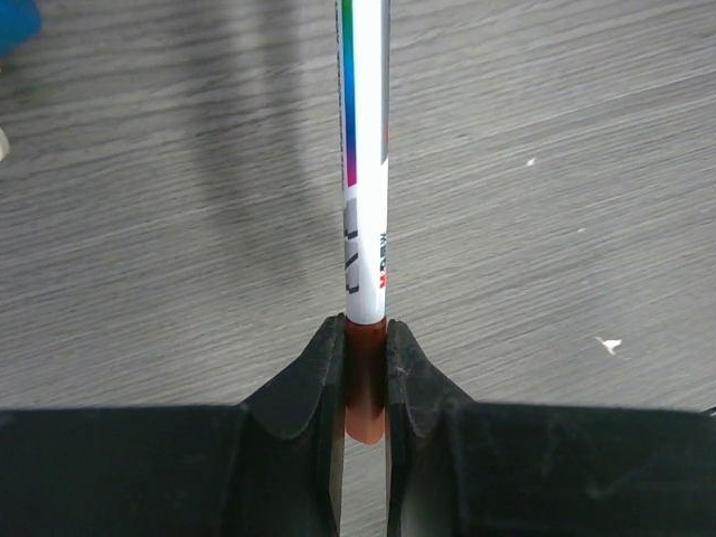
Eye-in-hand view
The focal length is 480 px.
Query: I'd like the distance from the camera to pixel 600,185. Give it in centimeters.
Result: I'd estimate 19.5 cm.
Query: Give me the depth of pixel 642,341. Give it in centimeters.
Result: Depth: 25.8 cm.
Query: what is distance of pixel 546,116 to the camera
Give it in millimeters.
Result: About 172 mm from the camera.
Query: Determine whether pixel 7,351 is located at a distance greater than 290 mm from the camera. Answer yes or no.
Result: No.
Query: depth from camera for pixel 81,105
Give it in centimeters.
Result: Maybe 13.3 cm.
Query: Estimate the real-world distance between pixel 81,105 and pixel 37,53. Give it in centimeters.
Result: Somewhere around 1.5 cm.
